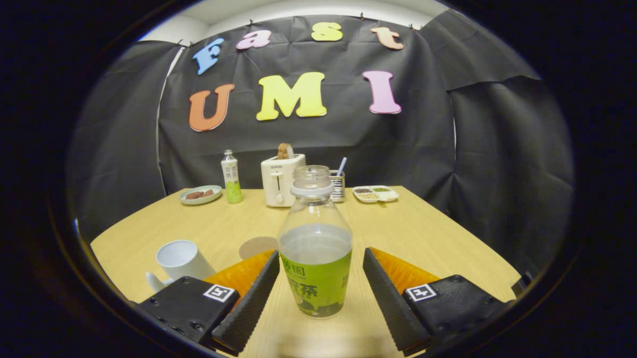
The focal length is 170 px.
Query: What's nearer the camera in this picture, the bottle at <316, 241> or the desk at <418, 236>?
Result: The bottle
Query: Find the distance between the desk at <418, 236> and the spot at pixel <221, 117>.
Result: About 997 mm
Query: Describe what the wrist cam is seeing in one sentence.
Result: A gripper with two orange-lined fingers is positioned around a green-labelled plastic bottle on a light wood table, with a toaster, a mug and plates around it and black sheeting with colourful letters behind.
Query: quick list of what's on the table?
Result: Two bottles, mug, toaster, plate, divided tray, round coaster, wire holder
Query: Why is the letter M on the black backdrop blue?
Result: It isn't blue; the M is yellow.
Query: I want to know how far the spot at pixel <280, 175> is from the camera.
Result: About 494 mm
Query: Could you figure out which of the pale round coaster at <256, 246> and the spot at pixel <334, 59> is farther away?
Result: The spot at pixel <334, 59>
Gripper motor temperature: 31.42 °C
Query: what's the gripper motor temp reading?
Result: 31.42 °C
